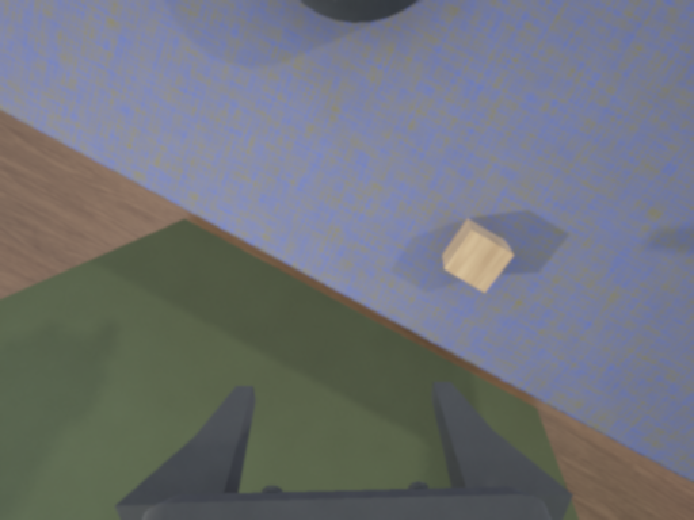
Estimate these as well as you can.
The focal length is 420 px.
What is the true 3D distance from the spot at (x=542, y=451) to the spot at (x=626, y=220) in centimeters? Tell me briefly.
74.2 cm or so.
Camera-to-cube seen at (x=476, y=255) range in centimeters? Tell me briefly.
Estimated at 22.7 cm.
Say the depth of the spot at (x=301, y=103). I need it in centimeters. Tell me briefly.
24.2 cm from the camera.
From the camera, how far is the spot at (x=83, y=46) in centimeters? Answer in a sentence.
The camera is 25.3 cm from the spot at (x=83, y=46).
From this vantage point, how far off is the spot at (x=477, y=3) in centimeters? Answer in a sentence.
I'd say 21.1 cm.
